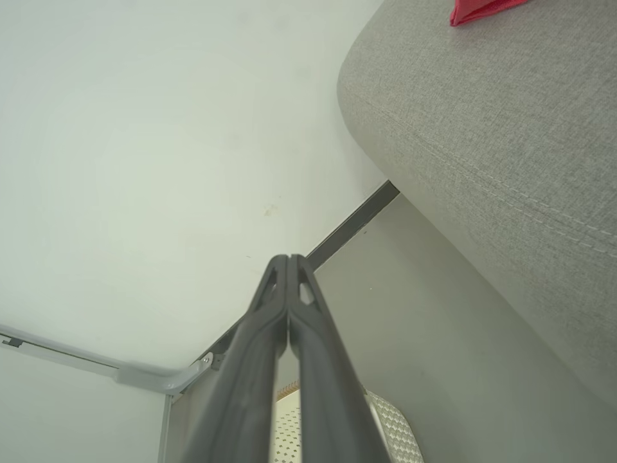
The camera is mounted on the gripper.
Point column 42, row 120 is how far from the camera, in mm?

502 mm.

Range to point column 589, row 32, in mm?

Roughly 172 mm from the viewpoint.

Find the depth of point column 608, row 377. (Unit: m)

I'd estimate 0.17 m.

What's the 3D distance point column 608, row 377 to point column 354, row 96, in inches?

15 in

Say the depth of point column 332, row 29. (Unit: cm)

52 cm, roughly.

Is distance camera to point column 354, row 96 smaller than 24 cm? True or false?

False

